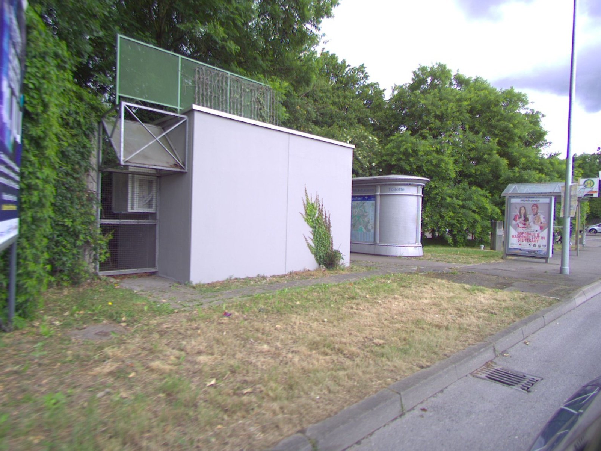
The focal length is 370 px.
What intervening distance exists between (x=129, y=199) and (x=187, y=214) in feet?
5.25

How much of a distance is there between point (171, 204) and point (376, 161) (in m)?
15.1

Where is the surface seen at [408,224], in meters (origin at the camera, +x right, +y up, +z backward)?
(3.91, 0.03, -13.95)

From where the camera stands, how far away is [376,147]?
67.6 ft

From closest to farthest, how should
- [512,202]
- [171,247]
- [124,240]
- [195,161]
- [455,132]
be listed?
[195,161], [171,247], [124,240], [512,202], [455,132]

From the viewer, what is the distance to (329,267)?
9.99 meters

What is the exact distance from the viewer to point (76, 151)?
666 centimetres

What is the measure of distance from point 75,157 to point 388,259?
948 cm

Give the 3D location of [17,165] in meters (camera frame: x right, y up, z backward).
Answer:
(-2.94, 0.60, -3.65)

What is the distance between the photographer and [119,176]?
8.33m

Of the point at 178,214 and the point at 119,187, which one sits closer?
the point at 178,214

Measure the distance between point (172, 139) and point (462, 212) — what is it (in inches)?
613

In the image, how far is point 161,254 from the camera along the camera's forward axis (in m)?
8.19

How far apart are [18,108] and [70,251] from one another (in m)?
3.13

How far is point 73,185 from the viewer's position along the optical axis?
248 inches

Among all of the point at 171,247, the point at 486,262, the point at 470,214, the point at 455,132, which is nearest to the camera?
the point at 171,247

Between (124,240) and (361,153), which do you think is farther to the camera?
(361,153)

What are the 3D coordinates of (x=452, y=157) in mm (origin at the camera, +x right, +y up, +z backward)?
(7767, 3387, -19828)

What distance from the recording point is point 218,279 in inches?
300

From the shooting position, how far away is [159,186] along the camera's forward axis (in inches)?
323

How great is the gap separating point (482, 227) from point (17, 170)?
19.5 meters

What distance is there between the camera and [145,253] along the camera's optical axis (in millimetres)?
8751

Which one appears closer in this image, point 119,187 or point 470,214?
point 119,187
